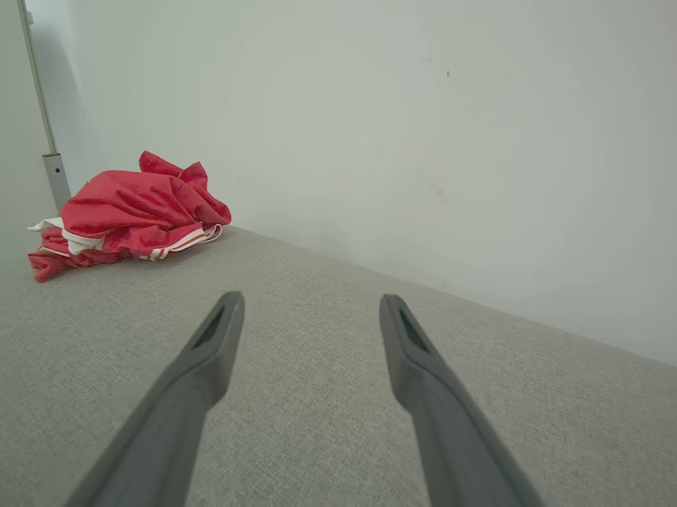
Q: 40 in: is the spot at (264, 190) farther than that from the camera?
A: no
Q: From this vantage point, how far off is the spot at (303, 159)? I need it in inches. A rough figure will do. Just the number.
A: 26
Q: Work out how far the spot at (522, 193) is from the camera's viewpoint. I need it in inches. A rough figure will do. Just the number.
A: 20
